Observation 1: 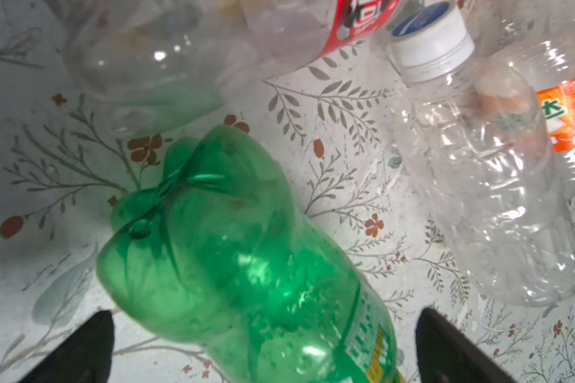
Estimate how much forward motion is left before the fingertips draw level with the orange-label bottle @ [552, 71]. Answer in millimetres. around 94 millimeters
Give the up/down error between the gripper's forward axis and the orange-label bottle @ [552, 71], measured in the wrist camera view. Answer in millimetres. up: 49 millimeters
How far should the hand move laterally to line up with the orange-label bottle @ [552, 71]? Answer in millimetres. right: 146 millimeters
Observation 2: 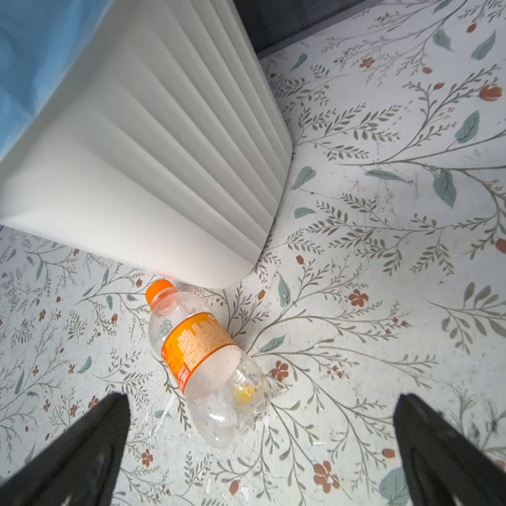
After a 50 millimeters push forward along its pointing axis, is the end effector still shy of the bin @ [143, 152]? yes
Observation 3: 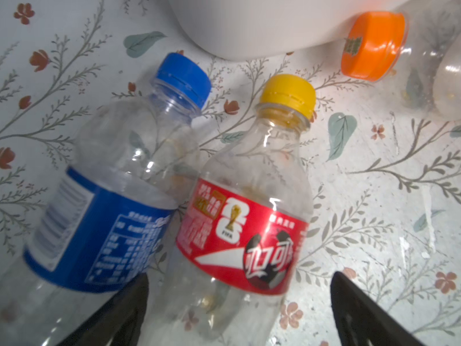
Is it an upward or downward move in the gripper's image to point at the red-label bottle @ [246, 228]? up
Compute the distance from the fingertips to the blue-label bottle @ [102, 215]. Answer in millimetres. around 67 millimeters
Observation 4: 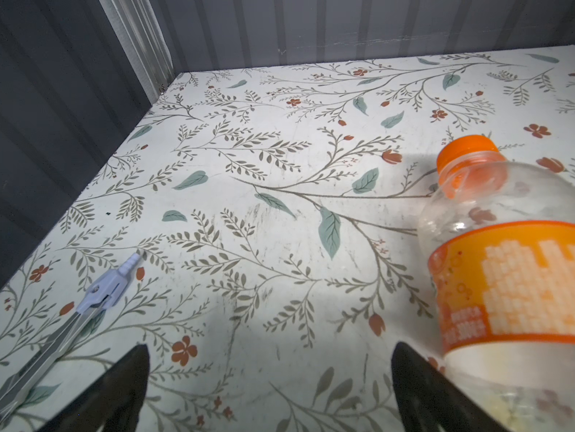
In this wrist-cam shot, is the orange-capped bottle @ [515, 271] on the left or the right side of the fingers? right
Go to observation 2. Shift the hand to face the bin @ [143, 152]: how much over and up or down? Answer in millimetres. left: 60 millimeters and up: 62 millimeters
